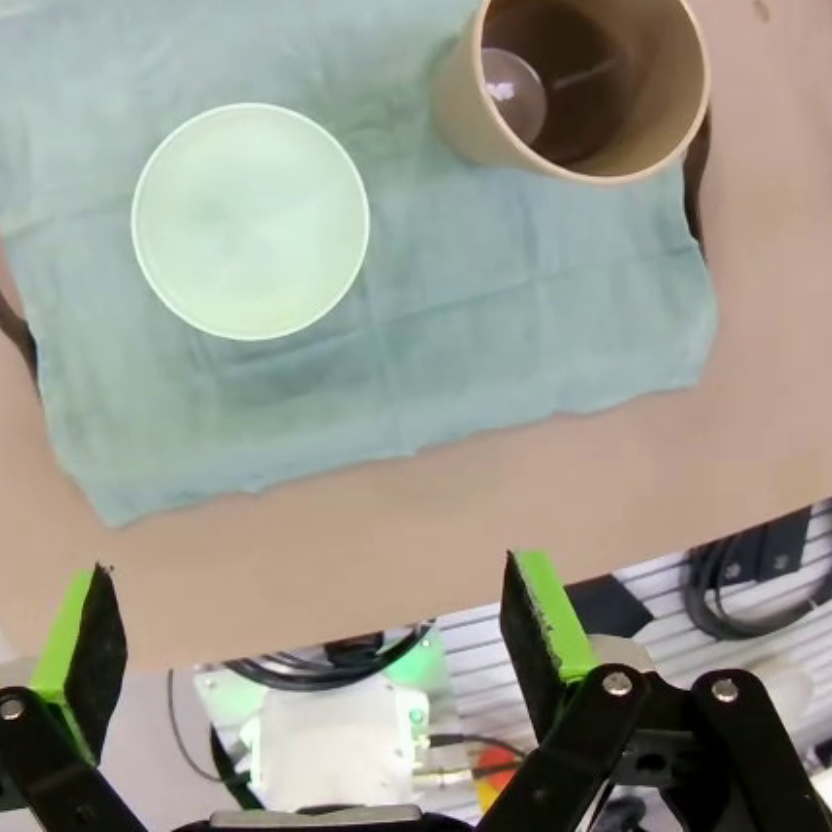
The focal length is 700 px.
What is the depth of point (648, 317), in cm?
38.9
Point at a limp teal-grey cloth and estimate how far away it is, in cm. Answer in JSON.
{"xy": [518, 297], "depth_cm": 39.1}
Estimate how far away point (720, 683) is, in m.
0.088
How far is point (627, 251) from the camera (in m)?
0.385
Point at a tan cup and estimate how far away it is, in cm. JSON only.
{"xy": [600, 35], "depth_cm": 27.4}
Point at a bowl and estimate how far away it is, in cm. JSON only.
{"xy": [251, 210], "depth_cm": 35.3}
